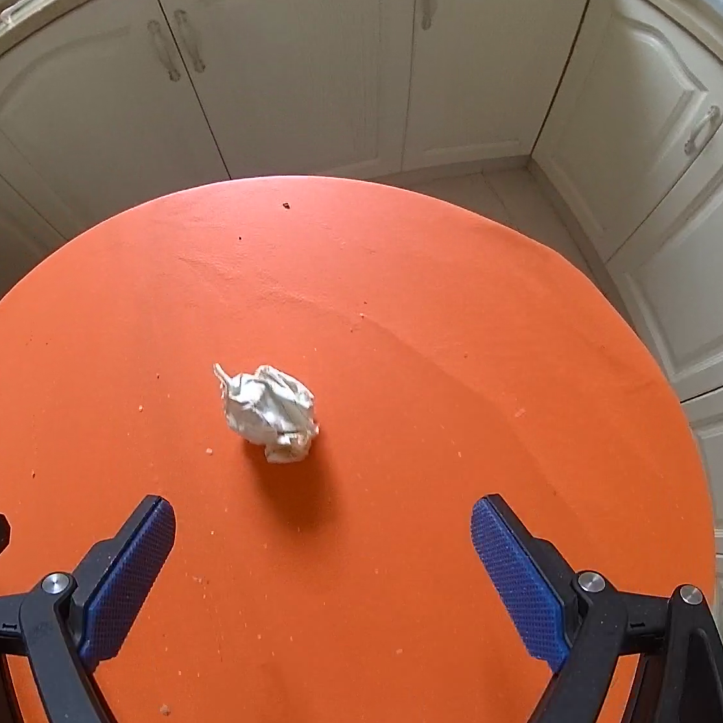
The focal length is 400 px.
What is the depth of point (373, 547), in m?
0.148
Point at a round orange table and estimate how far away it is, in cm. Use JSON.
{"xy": [459, 325], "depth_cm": 16.8}
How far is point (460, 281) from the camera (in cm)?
17.3
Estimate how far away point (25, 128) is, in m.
0.460
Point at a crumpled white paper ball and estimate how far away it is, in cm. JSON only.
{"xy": [272, 410], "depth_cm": 13.5}
